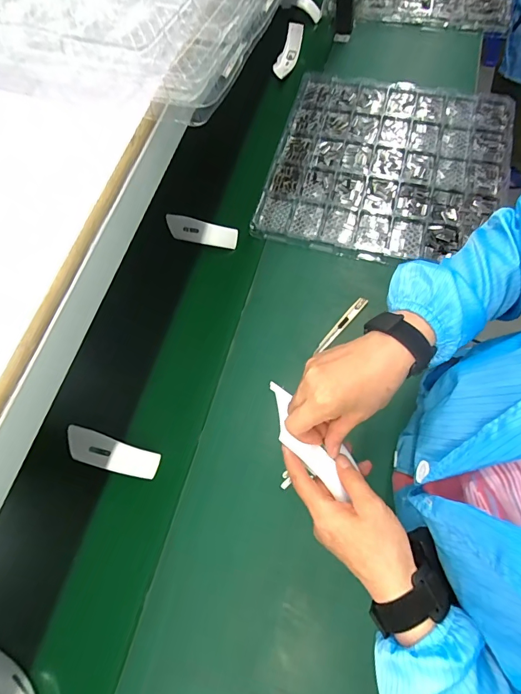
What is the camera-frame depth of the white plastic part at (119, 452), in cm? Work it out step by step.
Edge pixels: (67, 440), (157, 470)
True size across the view ≈ 16.3 cm
Size in the image = sqrt((157 - 67)^2 + (470 - 440)^2) = 95 px
Focal length ≈ 400 px
Depth = focal length * true size / size in the image = 400 * 16.3 / 95 = 68.6 cm
